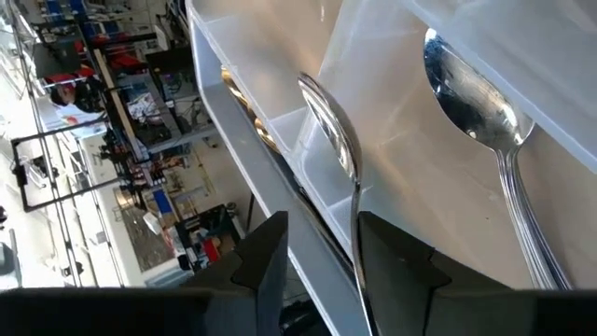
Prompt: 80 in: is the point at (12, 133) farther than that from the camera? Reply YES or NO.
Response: YES

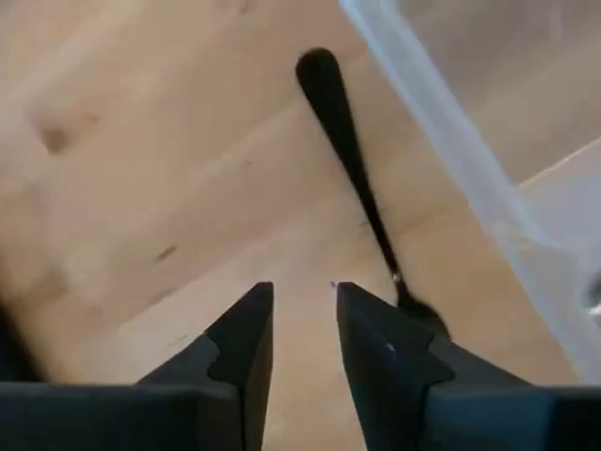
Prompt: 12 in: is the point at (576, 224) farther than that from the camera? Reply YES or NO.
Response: NO

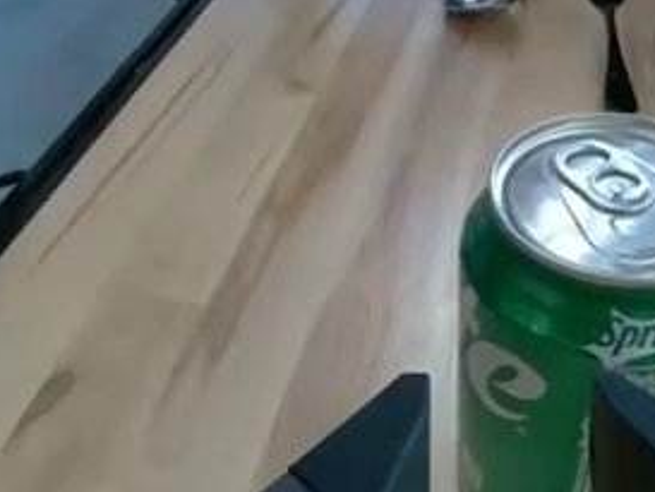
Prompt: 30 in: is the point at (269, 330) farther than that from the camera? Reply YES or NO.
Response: NO

